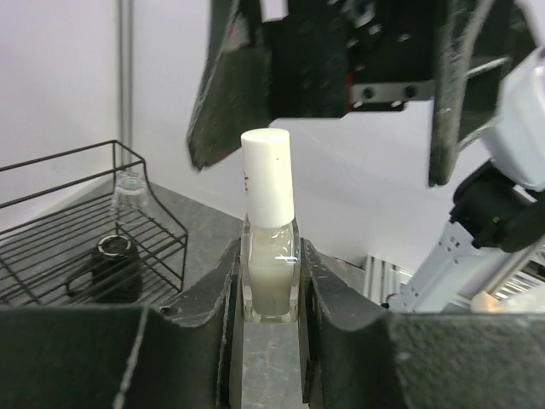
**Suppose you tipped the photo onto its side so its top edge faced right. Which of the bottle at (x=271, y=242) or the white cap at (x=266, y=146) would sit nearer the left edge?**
the bottle

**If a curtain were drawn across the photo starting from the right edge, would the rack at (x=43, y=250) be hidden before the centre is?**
no

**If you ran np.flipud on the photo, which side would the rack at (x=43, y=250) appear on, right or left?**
left

